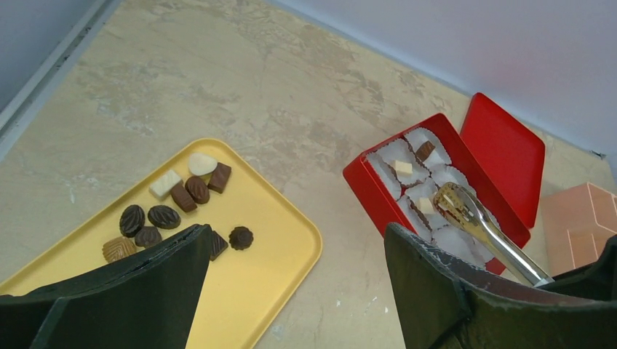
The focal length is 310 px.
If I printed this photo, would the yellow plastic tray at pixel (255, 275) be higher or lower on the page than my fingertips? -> lower
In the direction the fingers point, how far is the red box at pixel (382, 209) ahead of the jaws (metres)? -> 0.179 m
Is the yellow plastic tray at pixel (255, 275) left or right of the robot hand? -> left
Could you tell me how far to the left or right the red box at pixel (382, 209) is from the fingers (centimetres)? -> 10.4 cm to the right
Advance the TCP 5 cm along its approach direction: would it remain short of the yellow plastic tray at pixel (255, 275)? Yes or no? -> yes
